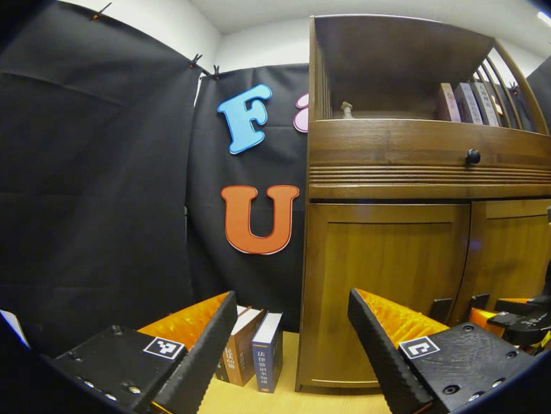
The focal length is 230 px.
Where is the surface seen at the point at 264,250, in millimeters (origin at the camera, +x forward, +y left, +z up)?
(822, 41, -183)

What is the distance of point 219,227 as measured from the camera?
85.5 cm

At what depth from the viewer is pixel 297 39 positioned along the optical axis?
3.893 ft

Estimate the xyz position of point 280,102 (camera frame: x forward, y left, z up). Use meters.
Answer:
(0.839, -0.011, 0.488)

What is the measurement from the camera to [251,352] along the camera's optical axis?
446 millimetres

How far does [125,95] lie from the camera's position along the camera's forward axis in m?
0.578

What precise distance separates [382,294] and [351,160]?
9.88 inches

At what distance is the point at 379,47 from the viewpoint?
0.460 m

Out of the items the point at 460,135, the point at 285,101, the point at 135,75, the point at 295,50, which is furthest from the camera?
the point at 295,50

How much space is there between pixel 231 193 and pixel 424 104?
0.815m

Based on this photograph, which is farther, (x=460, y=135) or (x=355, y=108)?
(x=355, y=108)

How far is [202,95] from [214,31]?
3.868ft

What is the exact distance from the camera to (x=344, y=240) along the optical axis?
1.069 ft

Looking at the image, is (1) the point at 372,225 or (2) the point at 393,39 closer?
(1) the point at 372,225

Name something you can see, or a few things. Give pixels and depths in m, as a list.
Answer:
- shoe cabinet (428, 149): 0.280 m

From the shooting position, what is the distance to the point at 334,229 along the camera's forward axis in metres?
0.329

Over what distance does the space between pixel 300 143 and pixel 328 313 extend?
0.658 m

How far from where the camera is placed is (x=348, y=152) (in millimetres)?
322
